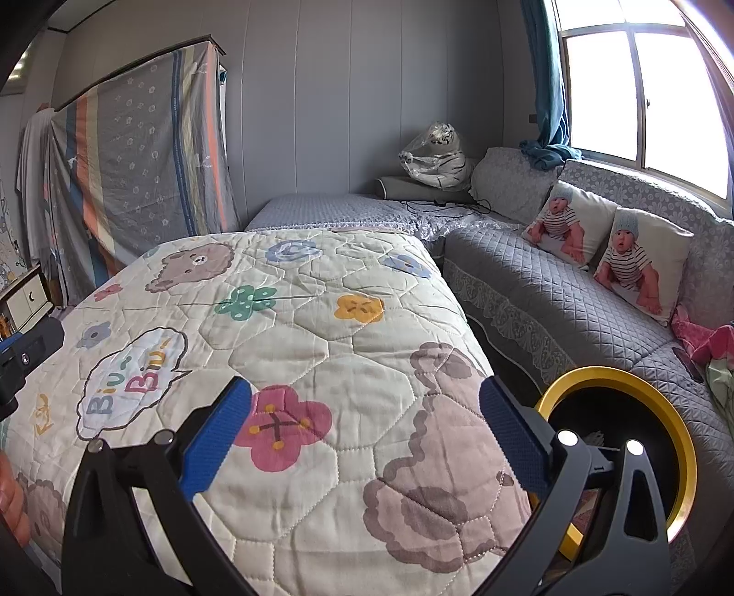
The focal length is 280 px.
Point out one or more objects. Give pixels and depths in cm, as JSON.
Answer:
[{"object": "grey quilted corner sofa", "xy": [551, 284], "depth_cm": 70.6}]

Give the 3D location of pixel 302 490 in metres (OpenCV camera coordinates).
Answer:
(-0.041, 0.122, 0.144)

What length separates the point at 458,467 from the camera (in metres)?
0.159

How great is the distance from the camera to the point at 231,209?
1.559 meters

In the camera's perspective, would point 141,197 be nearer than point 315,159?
Yes

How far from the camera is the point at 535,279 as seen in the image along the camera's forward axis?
0.744m

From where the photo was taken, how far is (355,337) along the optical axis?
29.2 centimetres

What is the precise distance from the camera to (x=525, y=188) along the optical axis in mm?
1420

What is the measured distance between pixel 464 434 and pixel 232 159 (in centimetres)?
216.8

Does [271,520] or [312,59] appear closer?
[271,520]

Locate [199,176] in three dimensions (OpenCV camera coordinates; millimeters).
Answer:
(-952, -688, 1291)

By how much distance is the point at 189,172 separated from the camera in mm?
1260

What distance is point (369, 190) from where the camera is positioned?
205.8cm

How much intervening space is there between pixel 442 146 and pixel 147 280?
74.70 inches

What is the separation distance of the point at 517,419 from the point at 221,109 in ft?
6.938

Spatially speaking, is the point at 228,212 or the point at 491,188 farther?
the point at 491,188

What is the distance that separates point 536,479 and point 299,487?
146 millimetres

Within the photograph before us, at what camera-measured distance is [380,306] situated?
341 mm
